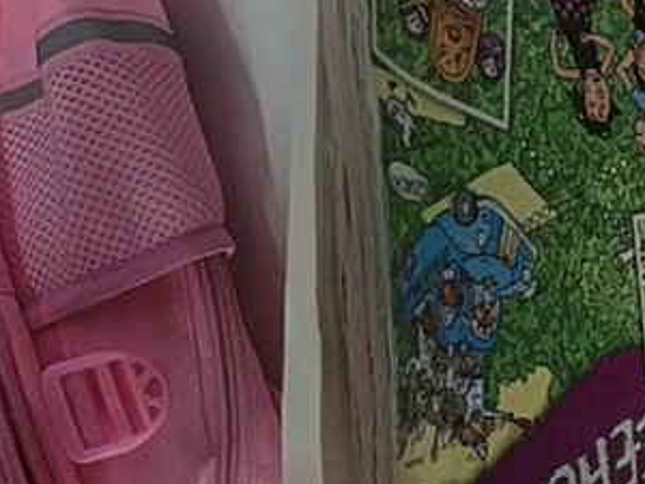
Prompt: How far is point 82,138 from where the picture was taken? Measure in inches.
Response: about 9 inches

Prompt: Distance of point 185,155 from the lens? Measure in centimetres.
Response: about 25 centimetres

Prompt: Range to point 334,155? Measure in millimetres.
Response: about 97 millimetres

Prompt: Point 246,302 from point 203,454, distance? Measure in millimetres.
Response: about 73 millimetres

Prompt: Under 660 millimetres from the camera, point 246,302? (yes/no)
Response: yes

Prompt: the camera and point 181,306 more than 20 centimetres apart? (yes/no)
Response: yes

